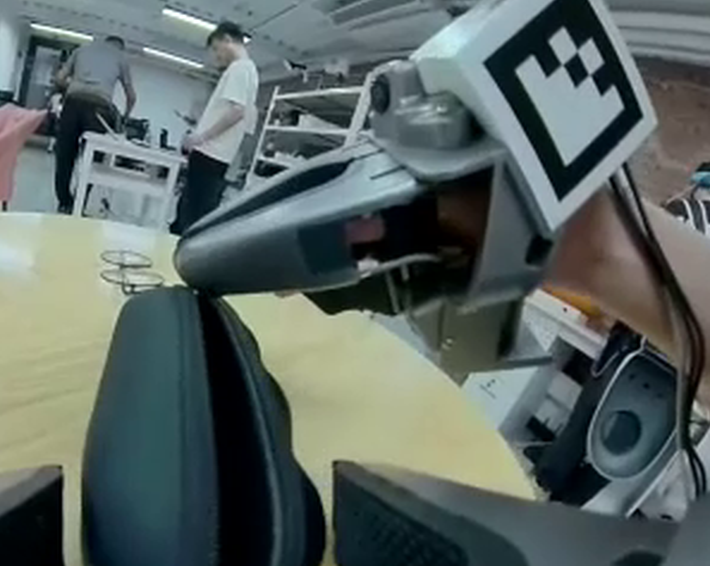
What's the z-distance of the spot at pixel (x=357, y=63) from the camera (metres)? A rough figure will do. 4.3 m.
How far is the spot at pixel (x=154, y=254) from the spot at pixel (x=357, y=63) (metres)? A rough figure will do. 4.8 m.
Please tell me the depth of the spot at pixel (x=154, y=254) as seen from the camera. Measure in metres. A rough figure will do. 0.4 m.
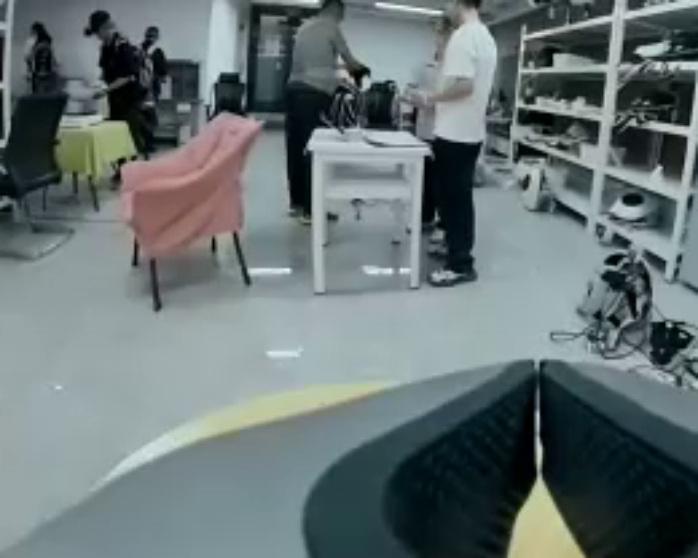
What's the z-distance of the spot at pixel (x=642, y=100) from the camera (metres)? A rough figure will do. 2.1 m.
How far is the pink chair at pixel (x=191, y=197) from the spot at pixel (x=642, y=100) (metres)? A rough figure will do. 2.9 m.
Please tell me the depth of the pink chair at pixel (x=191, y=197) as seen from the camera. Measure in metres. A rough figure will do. 2.1 m.
